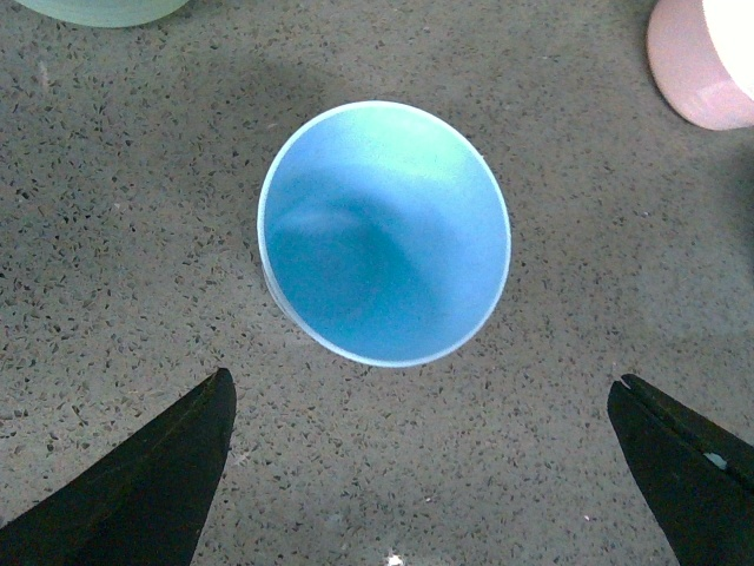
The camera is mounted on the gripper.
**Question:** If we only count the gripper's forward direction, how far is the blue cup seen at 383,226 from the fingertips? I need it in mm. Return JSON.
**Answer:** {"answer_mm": 114}

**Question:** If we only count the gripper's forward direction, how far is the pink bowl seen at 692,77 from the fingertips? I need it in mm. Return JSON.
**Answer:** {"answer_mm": 227}

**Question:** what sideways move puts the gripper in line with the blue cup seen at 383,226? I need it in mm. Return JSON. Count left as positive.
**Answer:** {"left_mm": 6}

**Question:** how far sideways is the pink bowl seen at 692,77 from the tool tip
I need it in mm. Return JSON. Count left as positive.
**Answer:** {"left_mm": -180}

